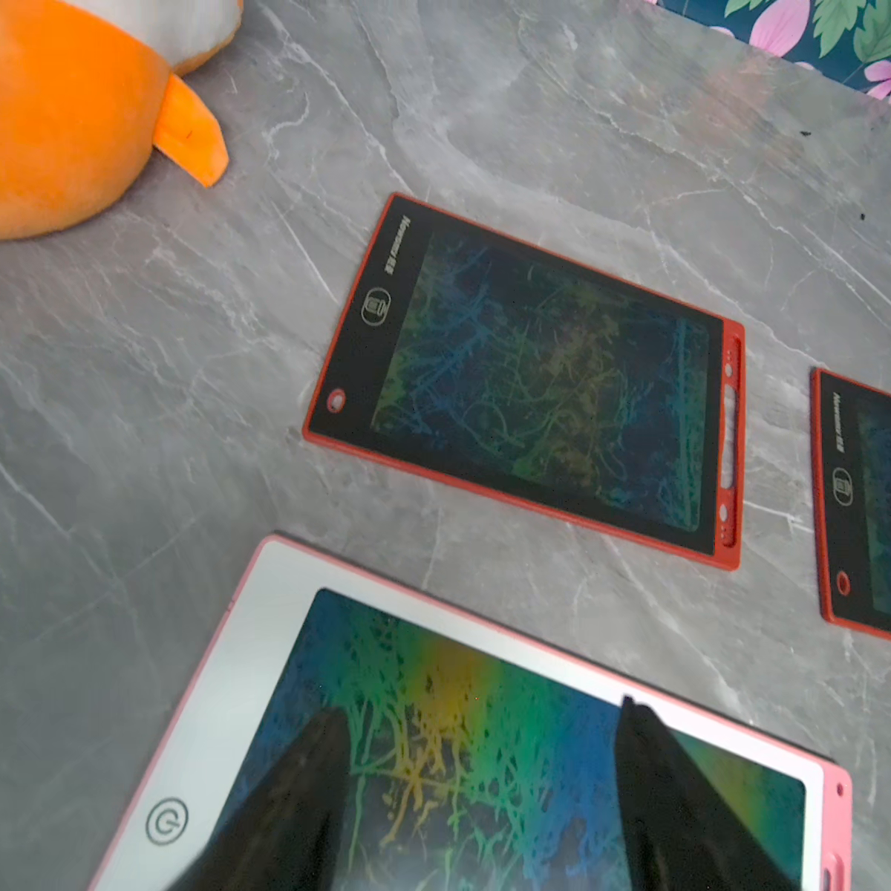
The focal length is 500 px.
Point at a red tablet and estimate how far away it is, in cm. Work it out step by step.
Position in the image: (523, 379)
Edge pixels: (344, 313), (741, 440)
Size in pixels = sqrt((741 - 344)^2 + (440 - 313)^2) = 417 px
Physical size ≈ 22.4 cm
Depth = focal length * physical size / size in pixels = 500 * 22.4 / 417 = 26.9 cm
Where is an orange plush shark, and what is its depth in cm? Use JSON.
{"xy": [58, 94], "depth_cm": 20.1}
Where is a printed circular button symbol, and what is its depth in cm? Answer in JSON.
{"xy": [166, 821], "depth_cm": 17.0}
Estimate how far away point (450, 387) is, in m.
0.247
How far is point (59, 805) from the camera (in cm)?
16.6
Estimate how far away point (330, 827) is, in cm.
8.5
